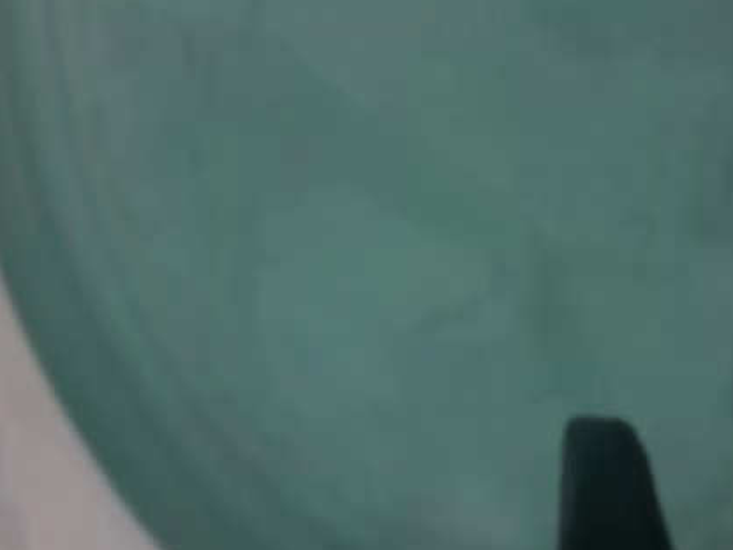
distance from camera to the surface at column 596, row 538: 10 cm.
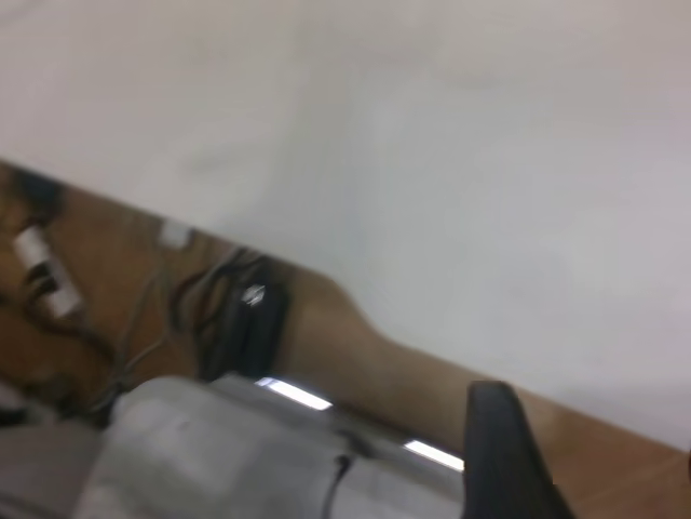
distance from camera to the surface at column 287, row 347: 141 cm.
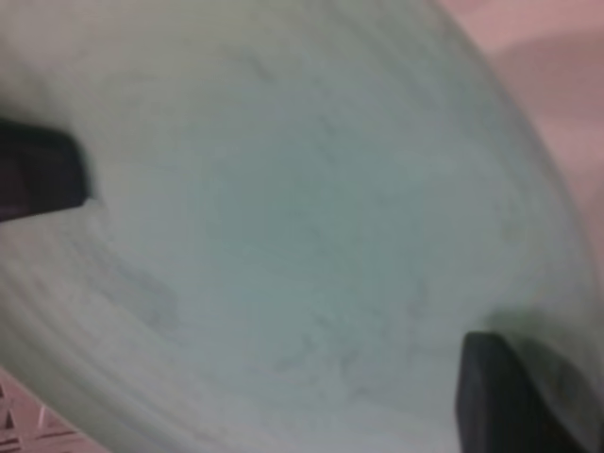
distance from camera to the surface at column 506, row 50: 22 cm.
